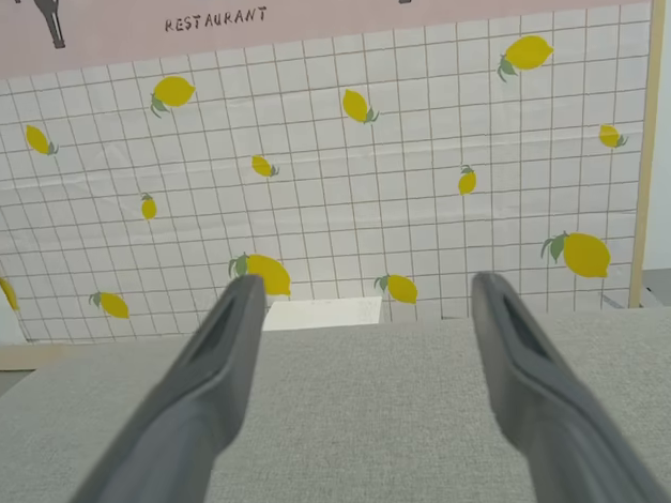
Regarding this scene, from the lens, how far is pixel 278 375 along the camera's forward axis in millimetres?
431

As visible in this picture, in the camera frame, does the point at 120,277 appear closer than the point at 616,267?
No

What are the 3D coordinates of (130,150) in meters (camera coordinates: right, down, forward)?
(-0.381, -0.188, 0.974)

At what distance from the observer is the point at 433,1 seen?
82.2cm

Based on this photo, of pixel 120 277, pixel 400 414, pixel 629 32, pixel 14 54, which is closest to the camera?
pixel 400 414

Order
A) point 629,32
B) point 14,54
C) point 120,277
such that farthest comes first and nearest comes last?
point 120,277, point 14,54, point 629,32

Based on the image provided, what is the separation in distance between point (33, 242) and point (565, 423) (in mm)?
1200

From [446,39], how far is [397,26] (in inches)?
3.22

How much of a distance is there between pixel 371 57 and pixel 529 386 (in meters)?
0.85

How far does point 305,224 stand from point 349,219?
0.275 feet

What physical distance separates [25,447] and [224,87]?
67.3cm

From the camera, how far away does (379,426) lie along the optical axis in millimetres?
348

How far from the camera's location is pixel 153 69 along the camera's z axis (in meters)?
0.91

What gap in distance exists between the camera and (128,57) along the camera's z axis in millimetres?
907

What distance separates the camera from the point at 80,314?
3.739ft

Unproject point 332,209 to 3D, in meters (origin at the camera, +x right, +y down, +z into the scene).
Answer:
(-0.008, -0.079, 0.973)

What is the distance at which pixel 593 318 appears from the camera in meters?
0.46

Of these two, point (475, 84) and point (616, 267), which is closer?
point (475, 84)

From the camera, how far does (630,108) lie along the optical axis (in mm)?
845

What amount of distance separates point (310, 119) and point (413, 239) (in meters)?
0.29

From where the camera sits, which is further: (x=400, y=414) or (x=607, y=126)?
(x=607, y=126)

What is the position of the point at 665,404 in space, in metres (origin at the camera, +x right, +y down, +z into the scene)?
(0.212, 0.098, 0.329)

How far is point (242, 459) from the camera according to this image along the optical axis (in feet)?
1.11
